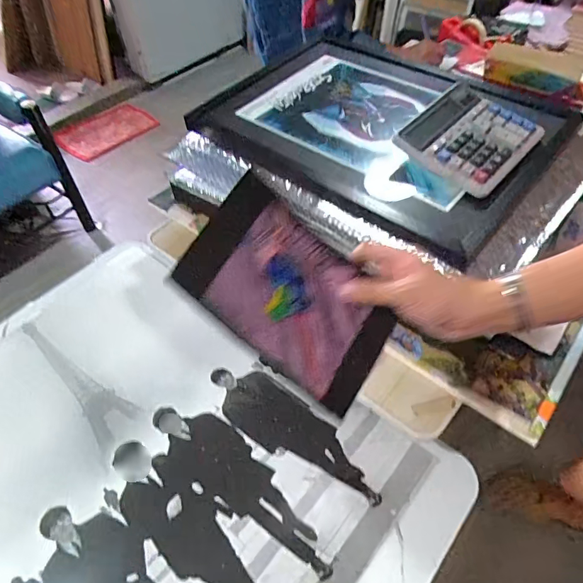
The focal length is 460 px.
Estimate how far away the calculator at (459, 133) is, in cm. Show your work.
Endpoints: (393, 141), (544, 129)
True size: about 22.7 cm
Size in pixels = sqrt((544 - 393)^2 + (141 - 129)^2) = 151 px
Depth = focal length * true size / size in pixels = 460 * 22.7 / 151 = 69.2 cm
